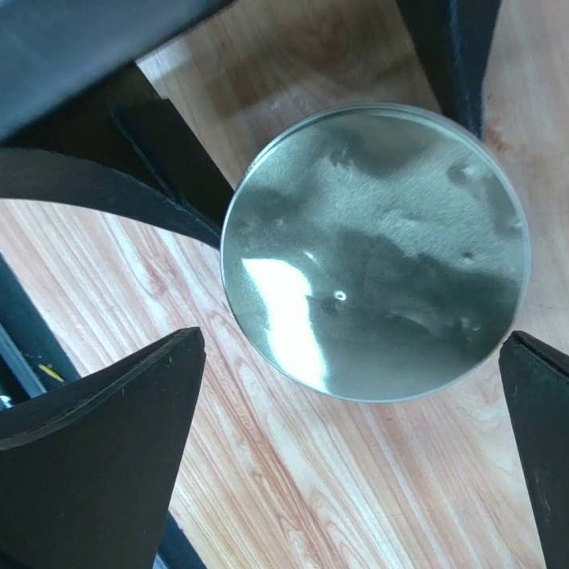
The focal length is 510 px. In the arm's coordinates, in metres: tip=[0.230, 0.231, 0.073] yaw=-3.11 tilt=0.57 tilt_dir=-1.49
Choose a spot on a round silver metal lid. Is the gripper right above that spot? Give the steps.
Round silver metal lid: pixel (376, 243)
Spot straight below the gripper: (348, 341)
Offset right in the picture ≈ 0.008 m
Offset up in the picture ≈ 0.031 m
Picture right, in the arm's axes = (cos(yaw), sin(yaw)) = (cos(-3.11), sin(-3.11)) = (-1.000, -0.032)
Picture up, in the arm's axes = (-sin(yaw), cos(yaw)) = (0.032, -1.000)
Move = offset right · picture right + offset up · picture up = 0.008 · (-1.000, -0.032) + 0.031 · (0.032, -1.000) = (-0.007, -0.031) m
New position = tip + move = (0.230, 0.231) + (-0.007, -0.031) = (0.223, 0.200) m
Length of the move = √((-0.007)² + (-0.031)²) = 0.032 m
Lined up (within 0.02 m)? 0.032 ≥ 0.02, so no
